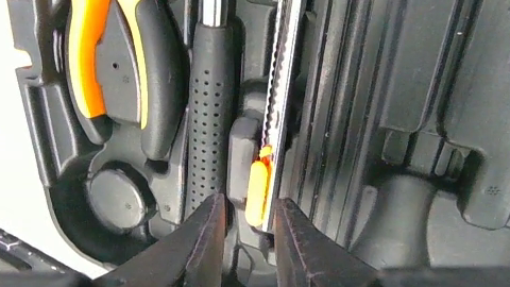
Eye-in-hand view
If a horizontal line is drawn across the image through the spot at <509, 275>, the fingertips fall above it.
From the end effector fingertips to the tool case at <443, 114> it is 72 millimeters.
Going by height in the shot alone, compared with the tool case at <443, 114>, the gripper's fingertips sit lower.
